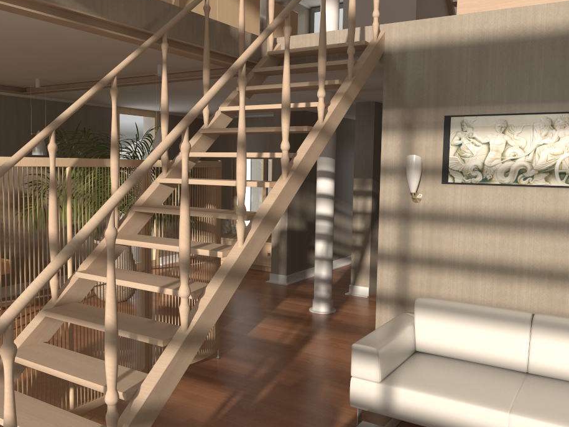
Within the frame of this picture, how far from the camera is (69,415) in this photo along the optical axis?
7.97 feet

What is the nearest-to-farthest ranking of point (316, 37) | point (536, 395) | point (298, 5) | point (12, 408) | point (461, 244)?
point (12, 408) < point (536, 395) < point (461, 244) < point (316, 37) < point (298, 5)

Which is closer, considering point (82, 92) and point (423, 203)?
point (423, 203)

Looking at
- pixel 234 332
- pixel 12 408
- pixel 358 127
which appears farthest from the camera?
pixel 358 127

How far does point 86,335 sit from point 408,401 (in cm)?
326

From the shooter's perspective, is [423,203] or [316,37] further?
[316,37]

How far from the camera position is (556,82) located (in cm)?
361

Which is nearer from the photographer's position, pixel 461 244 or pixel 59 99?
pixel 461 244

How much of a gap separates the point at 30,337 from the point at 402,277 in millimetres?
2637

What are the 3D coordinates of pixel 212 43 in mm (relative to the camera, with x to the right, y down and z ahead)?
(-538, -1281, 4128)

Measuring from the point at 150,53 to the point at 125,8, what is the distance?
3.06 ft

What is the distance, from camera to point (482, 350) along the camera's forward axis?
3.48m

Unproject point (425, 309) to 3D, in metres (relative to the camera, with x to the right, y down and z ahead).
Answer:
(0.94, 0.64, 3.71)

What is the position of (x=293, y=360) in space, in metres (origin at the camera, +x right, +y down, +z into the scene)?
(0.07, 1.22, 4.61)

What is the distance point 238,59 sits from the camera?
2695 mm

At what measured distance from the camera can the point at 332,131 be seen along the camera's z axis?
140 inches

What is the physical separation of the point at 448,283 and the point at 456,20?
189 centimetres

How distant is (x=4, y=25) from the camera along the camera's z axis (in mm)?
3469

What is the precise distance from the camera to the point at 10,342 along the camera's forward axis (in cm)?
175

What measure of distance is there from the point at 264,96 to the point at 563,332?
410cm

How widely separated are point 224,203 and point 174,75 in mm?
4225

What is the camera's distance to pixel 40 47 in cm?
415

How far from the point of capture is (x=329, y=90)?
5742 millimetres
